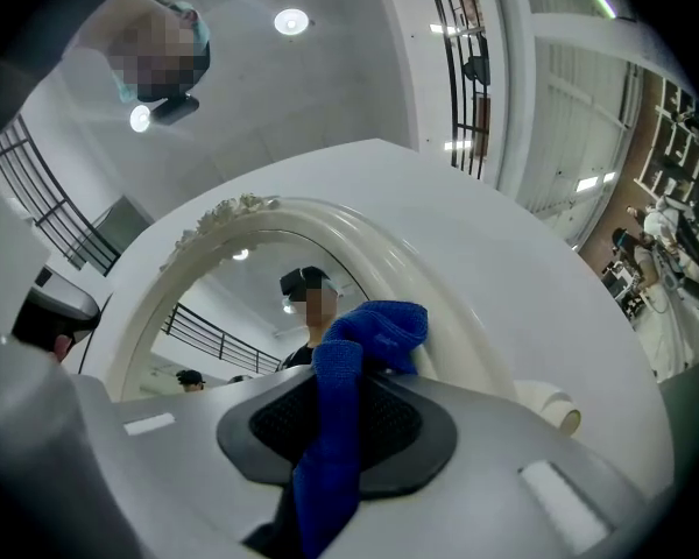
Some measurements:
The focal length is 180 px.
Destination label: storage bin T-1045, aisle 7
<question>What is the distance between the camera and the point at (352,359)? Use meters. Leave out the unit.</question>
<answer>0.09</answer>
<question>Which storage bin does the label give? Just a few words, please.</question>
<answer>Bin T-1045</answer>
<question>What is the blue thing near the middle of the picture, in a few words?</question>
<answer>A blue cloth</answer>
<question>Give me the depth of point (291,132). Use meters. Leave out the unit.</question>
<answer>2.94</answer>
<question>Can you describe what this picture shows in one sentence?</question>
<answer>A wide-angle view shows a gripper holding a blue cloth in front of a mirror with an ornate cream frame, with people and black railings in the surrounding white-walled room.</answer>
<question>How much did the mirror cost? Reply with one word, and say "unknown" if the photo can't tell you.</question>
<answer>Unknown</answer>
